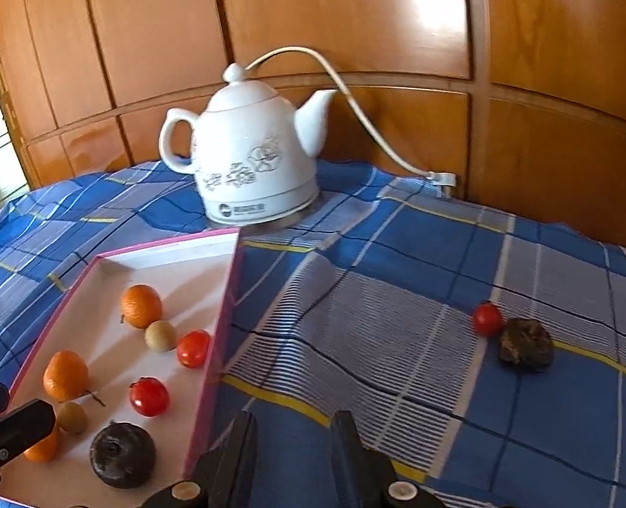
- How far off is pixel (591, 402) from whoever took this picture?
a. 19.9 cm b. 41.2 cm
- a
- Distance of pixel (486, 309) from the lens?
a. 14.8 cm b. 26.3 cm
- b
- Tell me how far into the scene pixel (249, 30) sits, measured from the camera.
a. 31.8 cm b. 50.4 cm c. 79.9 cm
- b
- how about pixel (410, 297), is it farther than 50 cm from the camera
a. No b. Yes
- a
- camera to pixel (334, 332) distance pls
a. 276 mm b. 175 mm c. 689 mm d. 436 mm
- a
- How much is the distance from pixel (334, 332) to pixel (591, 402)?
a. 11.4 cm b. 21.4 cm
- b
